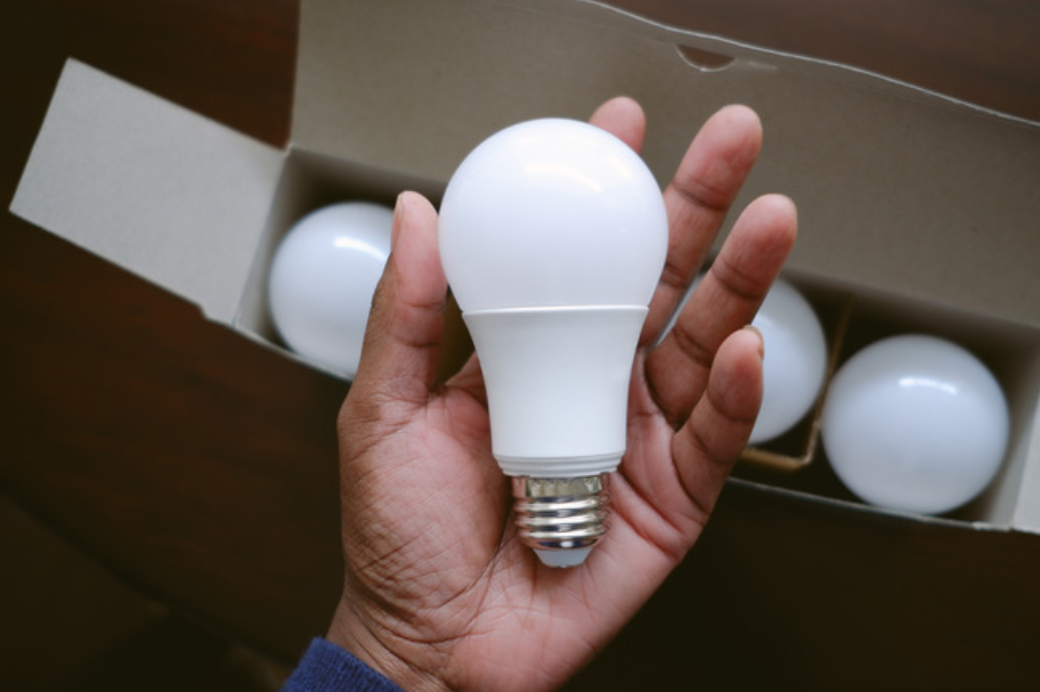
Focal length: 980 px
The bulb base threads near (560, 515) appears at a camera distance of 0.258 m.
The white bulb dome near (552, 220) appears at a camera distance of 0.240 m.
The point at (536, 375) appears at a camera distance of 0.256 m.
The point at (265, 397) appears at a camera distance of 0.355 m.
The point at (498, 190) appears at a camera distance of 0.243 m.
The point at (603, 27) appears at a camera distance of 0.296 m.
